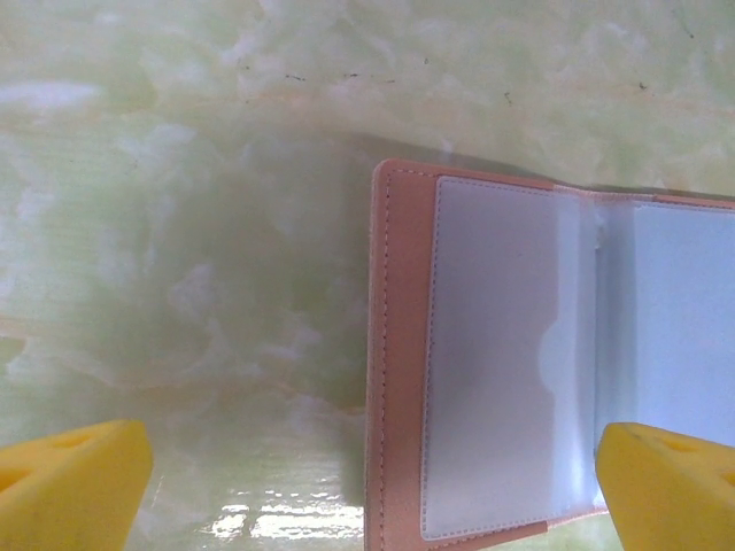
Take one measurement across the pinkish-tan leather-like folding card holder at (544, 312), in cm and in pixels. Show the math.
Real size: about 10.3 cm
Edge pixels: (549, 524), (555, 182)
Size in the image = sqrt((555 - 549)^2 + (524 - 182)^2) = 342 px
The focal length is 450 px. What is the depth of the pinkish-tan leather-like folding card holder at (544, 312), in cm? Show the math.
Distance = focal length * real size / size in the image = 450 * 10.3 / 342 = 13.6 cm
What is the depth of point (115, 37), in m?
0.117
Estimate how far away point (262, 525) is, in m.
0.123
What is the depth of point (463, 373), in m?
0.127
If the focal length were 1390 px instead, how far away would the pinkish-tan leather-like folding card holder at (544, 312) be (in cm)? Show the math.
Distance = focal length * real size / size in the image = 1390 * 10.3 / 342 = 41.9 cm
